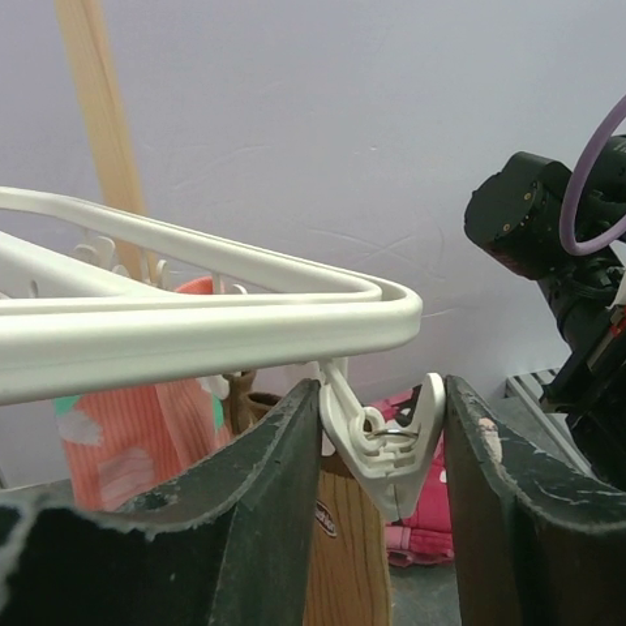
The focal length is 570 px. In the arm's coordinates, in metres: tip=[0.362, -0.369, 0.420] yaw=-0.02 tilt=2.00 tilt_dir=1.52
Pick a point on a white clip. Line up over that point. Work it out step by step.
White clip: pixel (385, 450)
Spot straight below the gripper: (380, 385)
Offset right in the picture ≈ 0.000 m
Offset up in the picture ≈ -0.017 m
Picture right, in the arm's axes = (cos(yaw), sin(yaw)) = (cos(-0.02), sin(-0.02)) = (1.000, -0.020)
Picture up, in the arm's axes = (-sin(yaw), cos(yaw)) = (0.020, 1.000)
Move = offset right · picture right + offset up · picture up = 0.000 · (1.000, -0.020) + (-0.017) · (0.020, 1.000) = (0.000, -0.017) m
New position = tip + move = (0.362, -0.369) + (0.000, -0.017) = (0.362, -0.386) m
Length of the move = √(0.000² + (-0.017)²) = 0.017 m
Lined up before the move (within 0.02 m)? 0.017 < 0.02, so yes
